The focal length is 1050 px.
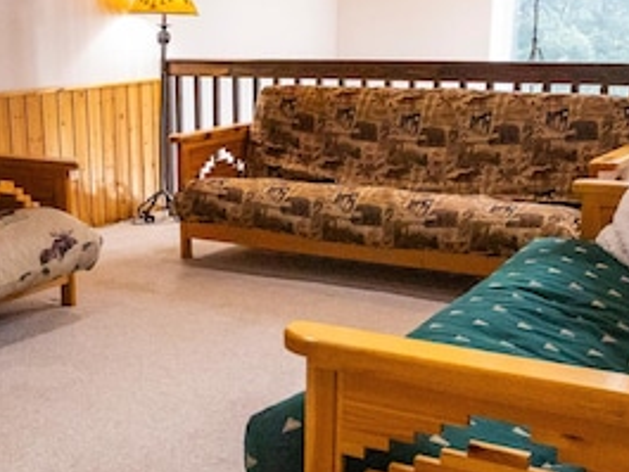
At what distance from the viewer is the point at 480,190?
4.55m

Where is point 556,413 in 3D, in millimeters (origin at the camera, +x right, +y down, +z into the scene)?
(355, 266, 1609)

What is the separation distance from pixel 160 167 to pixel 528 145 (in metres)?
2.40

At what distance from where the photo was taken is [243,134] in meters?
5.18

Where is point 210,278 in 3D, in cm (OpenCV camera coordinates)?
(-45, 19, 453)

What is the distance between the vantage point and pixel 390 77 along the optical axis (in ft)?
16.9

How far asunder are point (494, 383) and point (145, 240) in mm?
3844

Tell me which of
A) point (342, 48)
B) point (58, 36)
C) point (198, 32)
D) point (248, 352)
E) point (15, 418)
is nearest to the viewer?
point (15, 418)

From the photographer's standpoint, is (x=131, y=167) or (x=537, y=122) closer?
(x=537, y=122)

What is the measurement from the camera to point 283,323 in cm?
386

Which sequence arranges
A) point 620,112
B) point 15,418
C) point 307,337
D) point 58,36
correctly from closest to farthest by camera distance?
point 307,337 → point 15,418 → point 620,112 → point 58,36

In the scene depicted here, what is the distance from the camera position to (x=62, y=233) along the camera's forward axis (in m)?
3.78

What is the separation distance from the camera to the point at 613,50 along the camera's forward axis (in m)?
7.18

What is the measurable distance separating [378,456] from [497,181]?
2.86 metres

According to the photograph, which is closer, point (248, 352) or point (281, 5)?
point (248, 352)

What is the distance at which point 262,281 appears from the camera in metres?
4.50

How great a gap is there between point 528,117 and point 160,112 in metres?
2.29

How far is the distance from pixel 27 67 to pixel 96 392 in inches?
96.0

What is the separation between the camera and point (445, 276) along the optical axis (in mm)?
4590

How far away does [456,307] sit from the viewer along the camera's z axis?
2.47 meters

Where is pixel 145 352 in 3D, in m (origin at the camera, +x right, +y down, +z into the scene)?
(-0.57, 0.40, 3.52)

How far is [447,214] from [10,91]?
7.21ft

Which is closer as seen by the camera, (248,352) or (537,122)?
(248,352)
